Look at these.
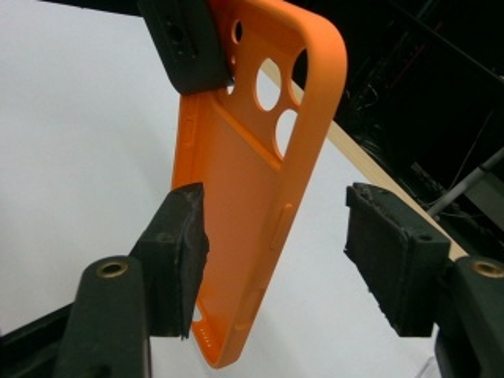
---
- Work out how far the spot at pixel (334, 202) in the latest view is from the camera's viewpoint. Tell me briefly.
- That's 39.5 cm.
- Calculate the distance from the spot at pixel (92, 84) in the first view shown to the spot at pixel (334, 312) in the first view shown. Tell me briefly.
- They're about 33.0 cm apart.
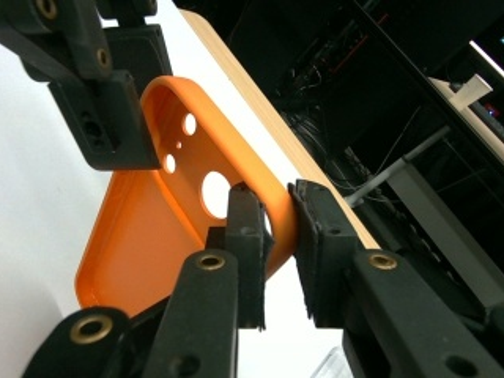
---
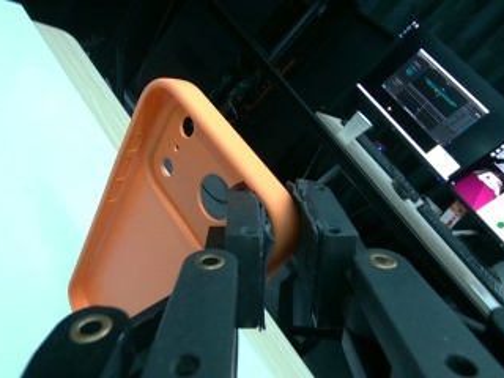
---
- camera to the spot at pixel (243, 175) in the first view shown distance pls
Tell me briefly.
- The depth is 13.8 cm.
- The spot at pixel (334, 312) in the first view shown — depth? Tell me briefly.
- Its depth is about 28.6 cm.
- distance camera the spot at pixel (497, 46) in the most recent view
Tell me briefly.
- Roughly 159.6 cm.
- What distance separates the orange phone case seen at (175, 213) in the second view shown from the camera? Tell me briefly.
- Somewhere near 12.2 cm.
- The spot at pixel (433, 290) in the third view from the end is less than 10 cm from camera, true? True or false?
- True.
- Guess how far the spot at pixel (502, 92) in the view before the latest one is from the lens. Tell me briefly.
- 134.6 cm.
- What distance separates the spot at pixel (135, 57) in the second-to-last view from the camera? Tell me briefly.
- That's 13.2 cm.
